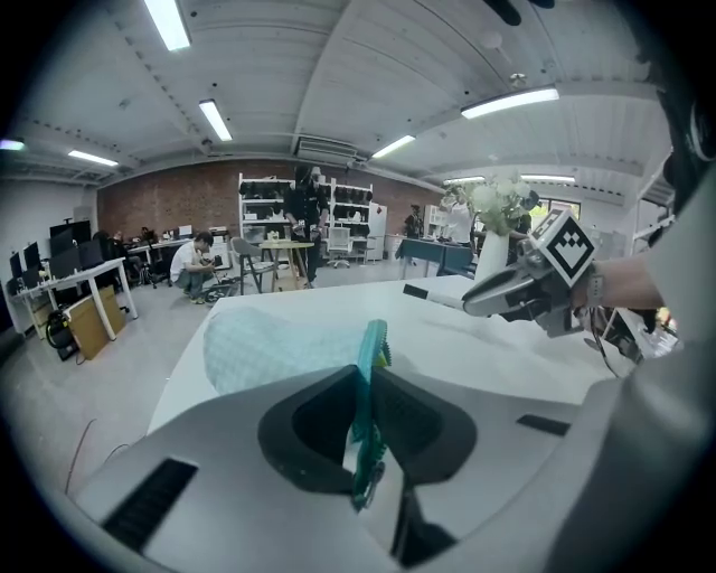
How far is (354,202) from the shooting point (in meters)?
3.864

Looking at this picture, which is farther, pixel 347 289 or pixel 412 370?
pixel 347 289

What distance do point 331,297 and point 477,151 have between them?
178.87 inches

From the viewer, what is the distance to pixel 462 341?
0.788ft

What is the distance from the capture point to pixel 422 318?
0.309 m

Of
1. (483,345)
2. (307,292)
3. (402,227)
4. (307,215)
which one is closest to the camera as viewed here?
(483,345)

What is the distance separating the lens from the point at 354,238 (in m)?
4.142

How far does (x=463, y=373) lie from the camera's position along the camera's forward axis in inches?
7.08

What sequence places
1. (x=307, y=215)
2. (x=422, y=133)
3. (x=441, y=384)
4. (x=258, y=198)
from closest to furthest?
(x=441, y=384)
(x=307, y=215)
(x=422, y=133)
(x=258, y=198)

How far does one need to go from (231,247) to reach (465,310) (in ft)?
14.458

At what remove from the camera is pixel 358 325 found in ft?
0.920

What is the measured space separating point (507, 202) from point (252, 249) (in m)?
2.323

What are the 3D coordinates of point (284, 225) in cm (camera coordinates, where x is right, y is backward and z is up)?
(-167.5, -340.5, 131.5)

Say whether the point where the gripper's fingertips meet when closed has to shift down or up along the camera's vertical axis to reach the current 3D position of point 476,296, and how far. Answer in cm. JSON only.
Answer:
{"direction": "up", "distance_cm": 3.7}

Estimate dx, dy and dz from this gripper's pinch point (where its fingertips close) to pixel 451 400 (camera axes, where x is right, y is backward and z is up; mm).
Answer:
(87, -36, -68)

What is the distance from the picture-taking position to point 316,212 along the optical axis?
6.260 feet

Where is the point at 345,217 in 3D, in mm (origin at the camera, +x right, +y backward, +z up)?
(-387, -3909, 1641)

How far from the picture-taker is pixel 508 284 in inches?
7.24

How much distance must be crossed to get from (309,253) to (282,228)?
6.124 feet

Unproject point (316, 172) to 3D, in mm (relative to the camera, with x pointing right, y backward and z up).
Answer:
(-1002, -3284, 2504)

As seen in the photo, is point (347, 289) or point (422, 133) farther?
point (422, 133)

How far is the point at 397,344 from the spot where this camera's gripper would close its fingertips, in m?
0.140

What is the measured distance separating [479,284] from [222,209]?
4738mm

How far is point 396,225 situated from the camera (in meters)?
4.846

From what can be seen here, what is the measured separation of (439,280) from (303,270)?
1722 mm

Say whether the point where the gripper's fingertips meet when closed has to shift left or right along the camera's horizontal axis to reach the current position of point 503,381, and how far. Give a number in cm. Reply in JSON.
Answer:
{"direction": "right", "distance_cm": 17.3}

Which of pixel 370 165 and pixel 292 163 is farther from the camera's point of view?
pixel 370 165
